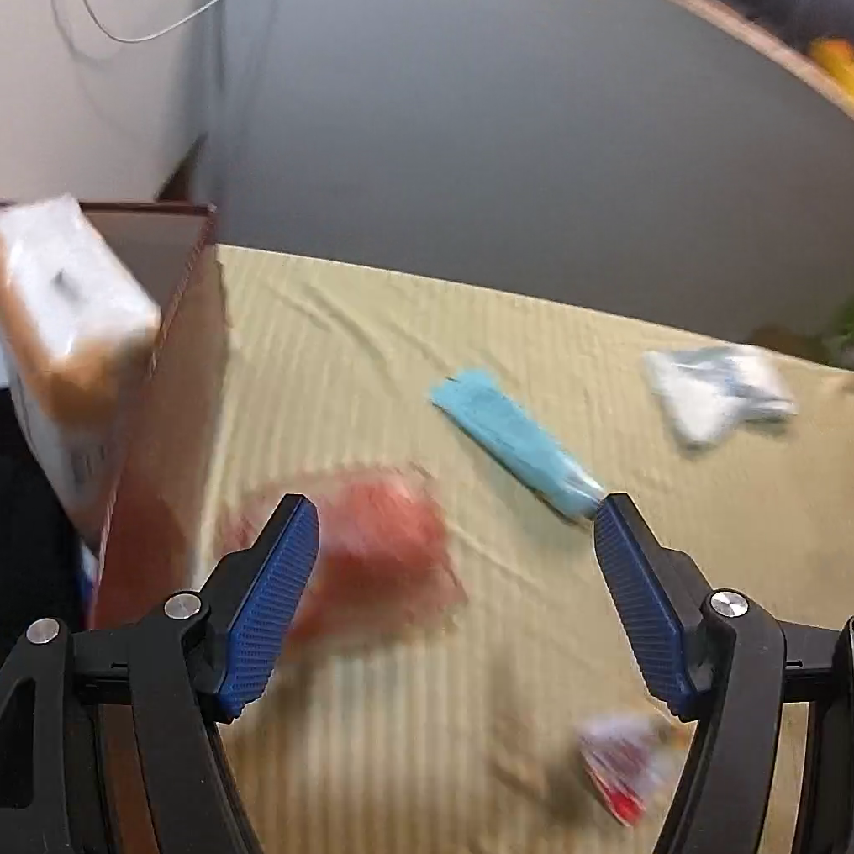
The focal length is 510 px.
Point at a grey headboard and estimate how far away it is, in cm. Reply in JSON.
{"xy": [512, 102], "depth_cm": 53.3}
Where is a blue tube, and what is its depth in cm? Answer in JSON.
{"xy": [512, 442], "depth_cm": 25.8}
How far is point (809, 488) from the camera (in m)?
0.321
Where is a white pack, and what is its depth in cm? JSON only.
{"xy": [717, 387], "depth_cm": 32.5}
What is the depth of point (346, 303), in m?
0.297
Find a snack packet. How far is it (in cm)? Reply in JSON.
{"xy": [625, 763], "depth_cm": 17.5}
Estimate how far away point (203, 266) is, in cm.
17.8
